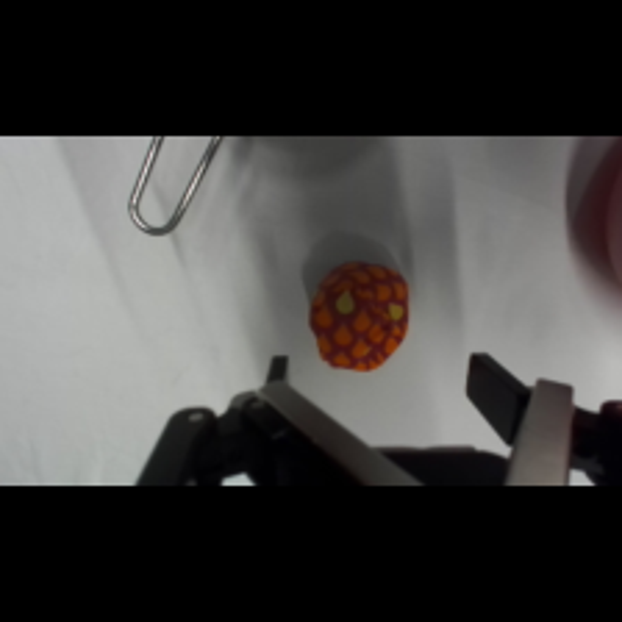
Is the bowl at [603, 209] down or up from the ball as it appears in the image?
up
In relation to the ball, is the bowl at [603, 209] right or left in the image?
right
Looking at this image, is the ball too wide for a gripper whose fingers open to 14 centimeters? True or false?
false
